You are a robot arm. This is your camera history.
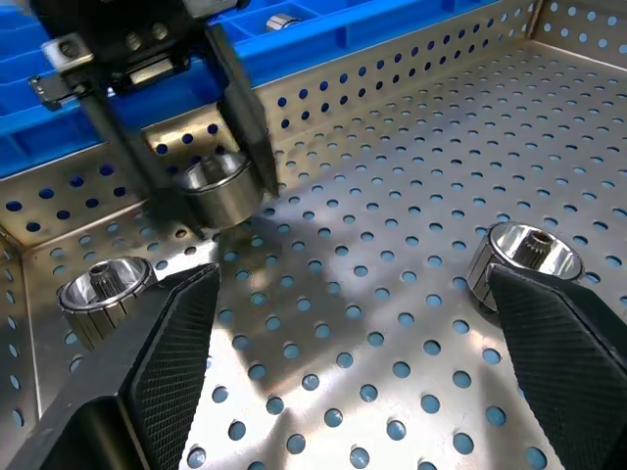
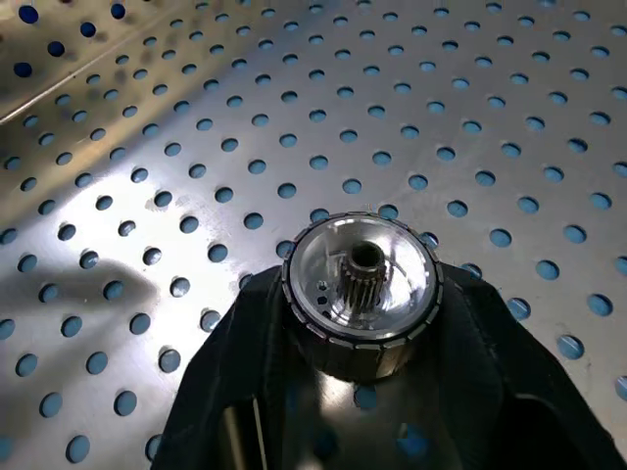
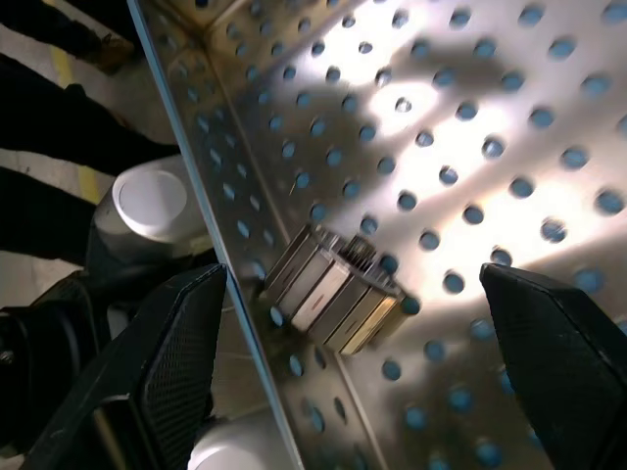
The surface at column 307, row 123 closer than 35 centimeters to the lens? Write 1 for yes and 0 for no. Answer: 1
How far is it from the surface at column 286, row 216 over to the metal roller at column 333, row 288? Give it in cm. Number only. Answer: 4.8
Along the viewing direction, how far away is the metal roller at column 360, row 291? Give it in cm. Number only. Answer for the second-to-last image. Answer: 8.0
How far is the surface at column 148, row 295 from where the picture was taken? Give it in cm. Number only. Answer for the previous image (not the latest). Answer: 11.7
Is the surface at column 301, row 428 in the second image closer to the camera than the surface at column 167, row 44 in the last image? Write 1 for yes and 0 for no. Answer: 1
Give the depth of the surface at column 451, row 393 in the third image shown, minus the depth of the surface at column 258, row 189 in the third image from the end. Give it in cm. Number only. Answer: -6.0
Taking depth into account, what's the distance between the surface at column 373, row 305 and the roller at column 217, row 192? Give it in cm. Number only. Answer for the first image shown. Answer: 8.1
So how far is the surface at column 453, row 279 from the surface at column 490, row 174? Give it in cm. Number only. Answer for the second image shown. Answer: 5.8
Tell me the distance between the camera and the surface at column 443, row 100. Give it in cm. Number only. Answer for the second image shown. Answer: 14.3
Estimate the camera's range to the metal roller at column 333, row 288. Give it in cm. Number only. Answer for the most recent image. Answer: 11.3
